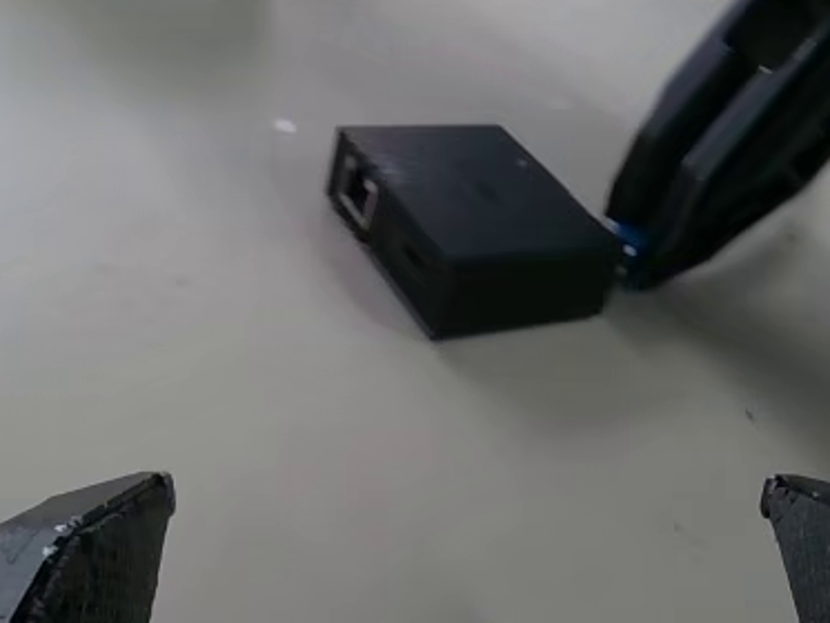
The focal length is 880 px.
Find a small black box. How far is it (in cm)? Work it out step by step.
Position in the image: (475, 234)
Edges: (354, 232), (608, 232)
Apparent size = 608 - 354 = 254 px
True size: about 5.7 cm
Depth = focal length * true size / apparent size = 880 * 5.7 / 254 = 19.7 cm
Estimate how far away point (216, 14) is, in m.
0.272
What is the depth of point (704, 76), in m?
0.191
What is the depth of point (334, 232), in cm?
20.7
